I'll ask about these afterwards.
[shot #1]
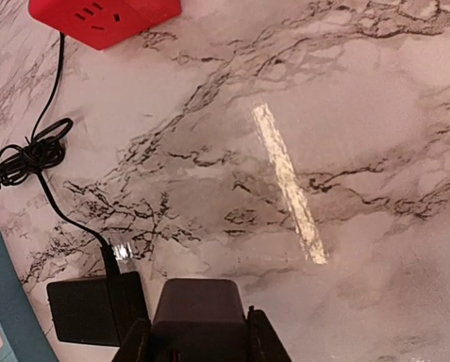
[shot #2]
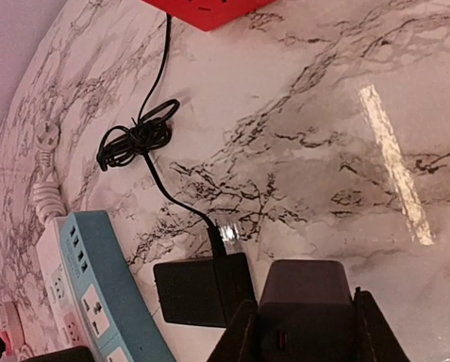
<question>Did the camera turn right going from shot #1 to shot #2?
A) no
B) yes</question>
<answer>A</answer>
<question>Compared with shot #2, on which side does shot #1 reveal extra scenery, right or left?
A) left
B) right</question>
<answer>B</answer>
